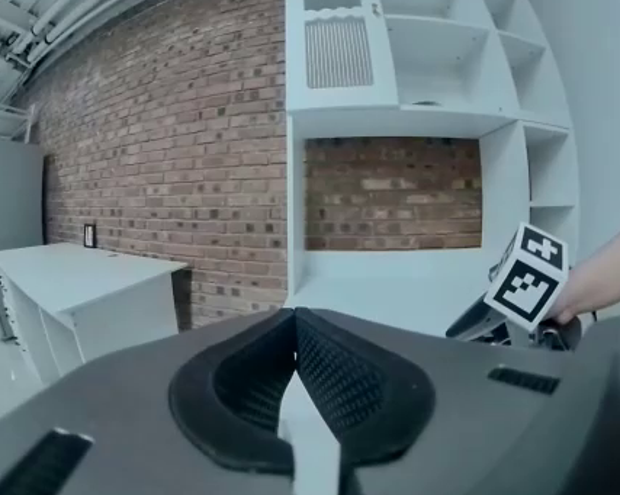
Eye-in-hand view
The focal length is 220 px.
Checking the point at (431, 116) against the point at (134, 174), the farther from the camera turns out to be the point at (134, 174).
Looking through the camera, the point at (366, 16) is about 16.5 in away.
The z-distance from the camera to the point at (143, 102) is 33.4 in.
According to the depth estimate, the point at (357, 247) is 35.1 in from the camera.
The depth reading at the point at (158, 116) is 33.8 in.
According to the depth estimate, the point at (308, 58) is 18.7 in from the camera.
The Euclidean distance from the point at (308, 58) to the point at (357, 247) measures 27.5 in.
